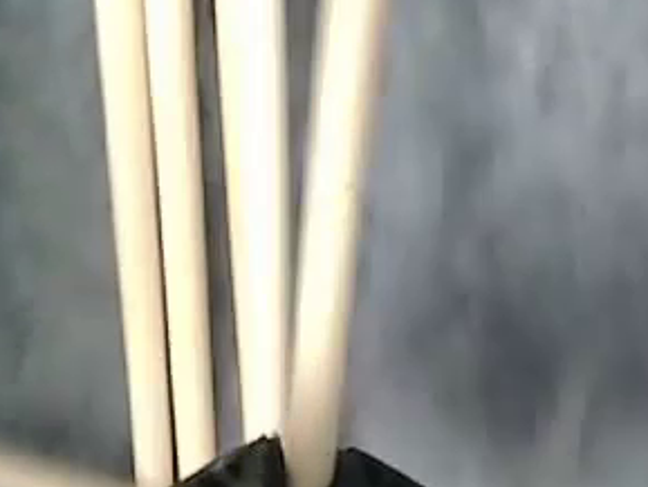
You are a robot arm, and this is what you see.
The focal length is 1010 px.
Query: How far from the camera would you say pixel [422, 41] is, in cm? Round it. Format: JSON
Result: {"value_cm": 13}
Query: How far from the camera would you say pixel [198, 335] is, in cm? Round it. Format: JSON
Result: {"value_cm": 15}
Query: How far from the camera would you say pixel [483, 268] is, in cm? Round it. Format: JSON
Result: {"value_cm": 14}
Query: How far from the camera would you say pixel [30, 93] is, in cm? Round it. Format: JSON
Result: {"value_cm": 14}
Query: How far from the camera would you say pixel [256, 398] is, in cm? Round it. Format: JSON
Result: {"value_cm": 15}
Query: How far from the camera would you say pixel [34, 281] is, in cm? Round it. Format: JSON
Result: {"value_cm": 15}
Query: Report the depth value at pixel [537, 209]. (in cm) Round it. Format: JSON
Result: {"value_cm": 14}
